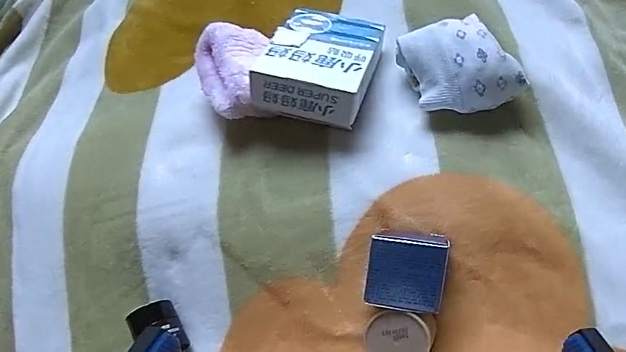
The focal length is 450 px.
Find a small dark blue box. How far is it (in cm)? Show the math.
Location: (406, 266)
Endpoints: (367, 266), (445, 275)
Apparent size = sqrt((445 - 367)**2 + (275 - 266)**2) = 79 px
Real size ~ 3.7 cm
Distance = focal length * real size / apparent size = 450 * 3.7 / 79 = 21.1 cm
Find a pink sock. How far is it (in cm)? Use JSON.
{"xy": [222, 56], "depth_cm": 27.4}
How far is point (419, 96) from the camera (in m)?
0.28
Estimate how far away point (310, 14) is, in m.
0.29
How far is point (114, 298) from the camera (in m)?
0.28
